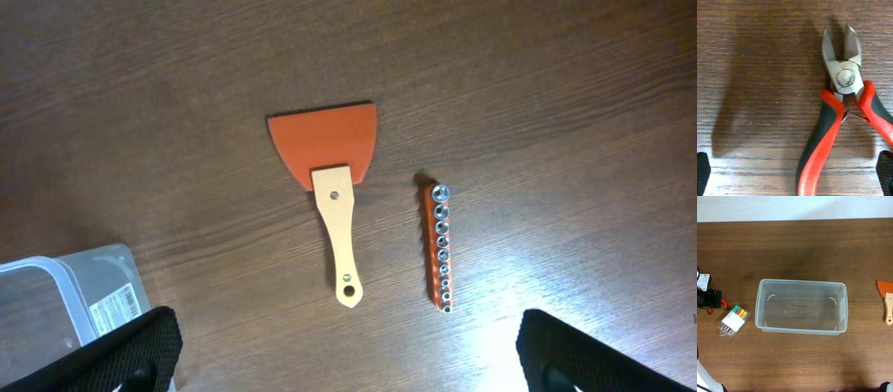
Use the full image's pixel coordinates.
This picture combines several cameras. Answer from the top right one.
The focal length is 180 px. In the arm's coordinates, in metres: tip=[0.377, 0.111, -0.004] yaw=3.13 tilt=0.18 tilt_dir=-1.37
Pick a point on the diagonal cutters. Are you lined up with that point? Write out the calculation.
Diagonal cutters: at (845, 82)
Where the gripper would land: (793, 154)
Gap right in the image: about 0.023 m
Gap up in the image: about 0.044 m
Image right, in the arm's axes = (cos(yaw), sin(yaw)) = (cos(3.13), sin(3.13)) = (-1.000, 0.012)
Image up, in the arm's axes = (-sin(yaw), cos(yaw)) = (-0.012, -1.000)
Move = gap right * image right + gap up * image up = 0.023 * (-1.000, 0.012) + 0.044 * (-0.012, -1.000) = (-0.024, -0.044) m
New position = tip + move = (0.377, 0.111) + (-0.024, -0.044) = (0.353, 0.067) m
Distance to move = sqrt((-0.024)^2 + (-0.044)^2) = 0.050 m
Lined up (within 0.02 m)? 0.050 >= 0.02, so no
